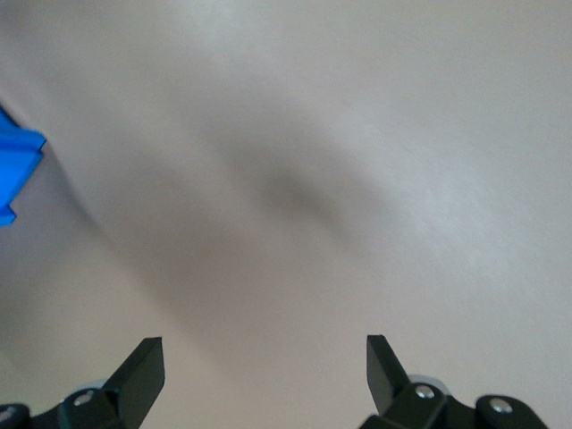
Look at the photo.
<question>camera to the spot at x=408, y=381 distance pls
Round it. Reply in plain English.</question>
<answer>The spot at x=408, y=381 appears at a camera distance of 12 centimeters.</answer>
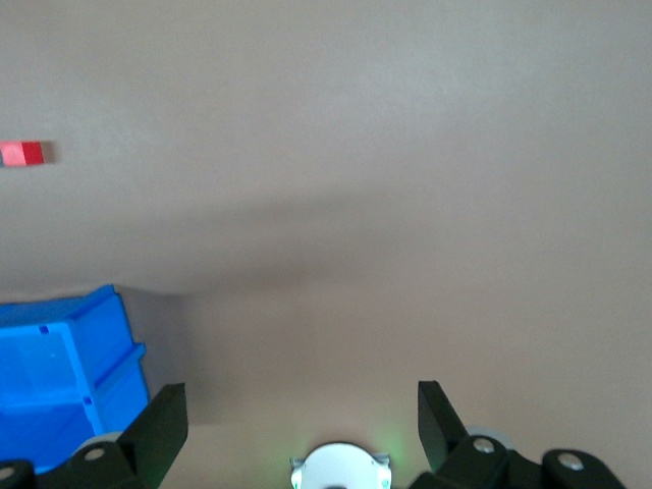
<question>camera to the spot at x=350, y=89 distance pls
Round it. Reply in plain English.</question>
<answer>The spot at x=350, y=89 appears at a camera distance of 56 centimeters.</answer>
